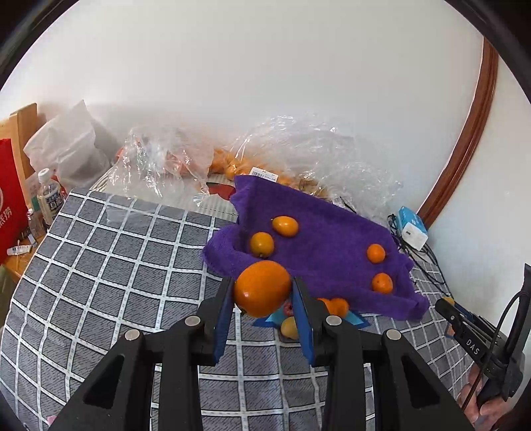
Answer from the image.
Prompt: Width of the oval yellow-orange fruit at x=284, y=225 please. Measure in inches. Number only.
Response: 1.6

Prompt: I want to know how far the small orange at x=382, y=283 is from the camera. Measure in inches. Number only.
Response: 10.9

